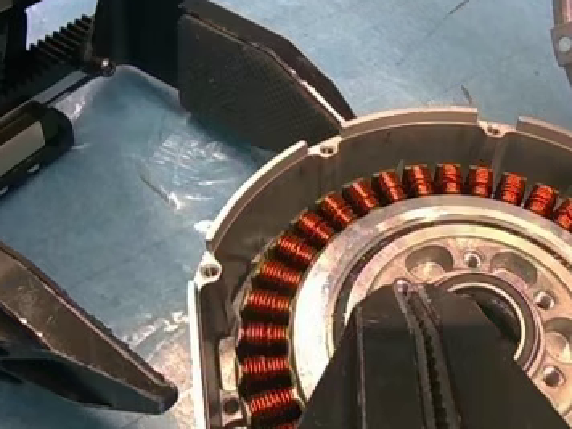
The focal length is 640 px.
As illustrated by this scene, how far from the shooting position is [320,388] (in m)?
0.072

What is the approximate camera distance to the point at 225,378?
10.9cm

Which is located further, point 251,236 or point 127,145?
point 127,145

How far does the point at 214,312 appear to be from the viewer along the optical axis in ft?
0.370

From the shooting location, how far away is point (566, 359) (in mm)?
109

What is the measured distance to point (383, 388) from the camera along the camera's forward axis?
0.068m

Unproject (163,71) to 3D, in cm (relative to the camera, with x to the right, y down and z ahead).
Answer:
(-3.2, -3.7, 16.9)

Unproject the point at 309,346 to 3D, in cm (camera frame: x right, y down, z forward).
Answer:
(0.4, 2.3, 11.0)

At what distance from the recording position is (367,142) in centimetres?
13.0

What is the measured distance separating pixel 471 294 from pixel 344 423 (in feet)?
0.185

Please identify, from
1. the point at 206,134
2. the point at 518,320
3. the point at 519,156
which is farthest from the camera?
the point at 206,134

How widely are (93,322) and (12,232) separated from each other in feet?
0.220

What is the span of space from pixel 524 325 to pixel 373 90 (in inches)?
3.68

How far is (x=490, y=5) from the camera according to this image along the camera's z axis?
206 millimetres

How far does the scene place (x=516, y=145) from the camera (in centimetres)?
13.1

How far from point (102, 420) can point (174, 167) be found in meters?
0.066

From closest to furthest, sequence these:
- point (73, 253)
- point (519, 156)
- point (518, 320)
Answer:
1. point (518, 320)
2. point (519, 156)
3. point (73, 253)

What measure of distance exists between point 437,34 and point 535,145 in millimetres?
80

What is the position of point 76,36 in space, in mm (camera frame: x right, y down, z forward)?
(-53, -46, 168)

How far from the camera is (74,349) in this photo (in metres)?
0.098

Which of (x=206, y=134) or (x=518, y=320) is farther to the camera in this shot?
(x=206, y=134)

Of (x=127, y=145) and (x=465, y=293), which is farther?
(x=127, y=145)

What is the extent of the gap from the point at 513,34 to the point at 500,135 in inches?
3.25
